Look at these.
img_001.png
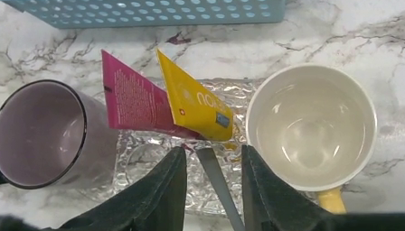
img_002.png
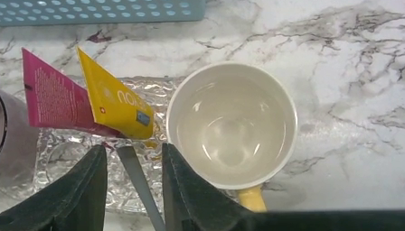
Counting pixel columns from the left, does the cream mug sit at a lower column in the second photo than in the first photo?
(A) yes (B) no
A
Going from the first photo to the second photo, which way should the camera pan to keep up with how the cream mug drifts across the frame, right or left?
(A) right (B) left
B
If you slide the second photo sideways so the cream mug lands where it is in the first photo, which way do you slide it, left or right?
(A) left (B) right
B
